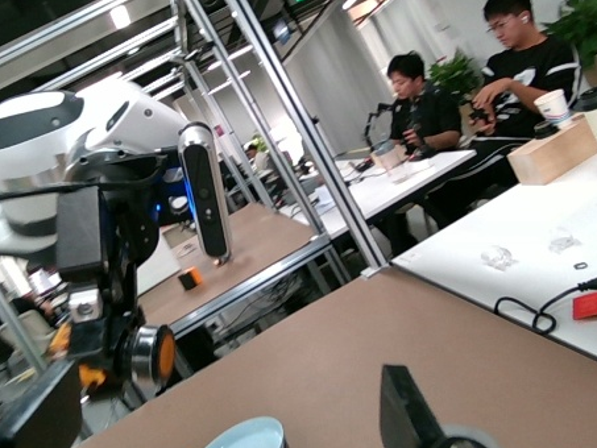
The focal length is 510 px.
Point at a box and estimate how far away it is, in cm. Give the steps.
Position in the image: (539, 161)
Edge pixels: (546, 139), (565, 172)
Size in pixels = √((565 - 546)² + (172 - 139)²) = 38 px
Real size ≈ 9.7 cm
Distance from the camera = focal length · real size / size in pixels = 510 · 9.7 / 38 = 130.2 cm
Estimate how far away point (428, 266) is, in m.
1.178
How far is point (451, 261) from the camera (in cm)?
113.6
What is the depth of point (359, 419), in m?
0.771
